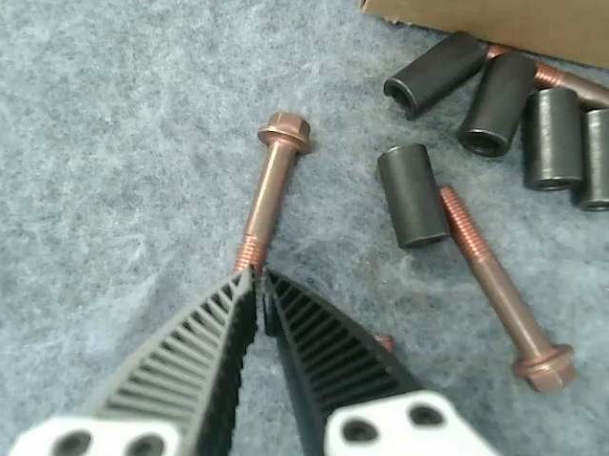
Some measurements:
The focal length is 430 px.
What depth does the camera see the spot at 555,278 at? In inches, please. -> 5.8 in
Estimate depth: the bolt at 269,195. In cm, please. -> 14.0 cm
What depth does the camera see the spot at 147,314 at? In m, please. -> 0.139 m
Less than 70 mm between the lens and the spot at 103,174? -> No
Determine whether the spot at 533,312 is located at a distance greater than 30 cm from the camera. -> No
